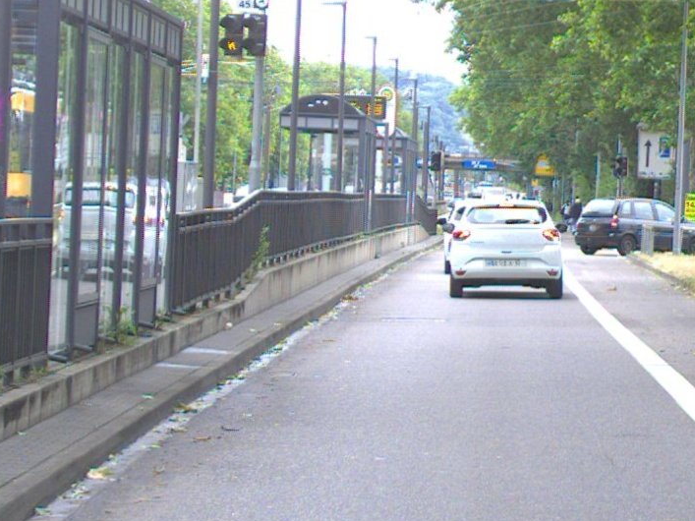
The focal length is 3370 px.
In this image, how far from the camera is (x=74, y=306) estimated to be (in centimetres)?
2076

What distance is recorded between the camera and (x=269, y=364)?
29.4m

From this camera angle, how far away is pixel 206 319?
29403mm

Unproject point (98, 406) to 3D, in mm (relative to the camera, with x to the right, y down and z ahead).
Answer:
(-1550, 902, 21140)

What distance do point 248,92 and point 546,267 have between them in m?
15.8

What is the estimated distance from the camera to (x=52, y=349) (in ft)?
65.3

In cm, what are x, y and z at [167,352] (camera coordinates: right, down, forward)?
(-135, 69, 2536)

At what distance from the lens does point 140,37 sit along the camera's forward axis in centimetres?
2380

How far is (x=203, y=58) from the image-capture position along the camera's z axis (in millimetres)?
28874

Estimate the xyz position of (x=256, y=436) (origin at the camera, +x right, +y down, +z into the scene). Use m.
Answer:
(-0.57, 1.09, 21.05)

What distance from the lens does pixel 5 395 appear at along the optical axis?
1822cm

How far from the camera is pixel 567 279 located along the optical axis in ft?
166

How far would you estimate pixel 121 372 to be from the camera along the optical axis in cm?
2234
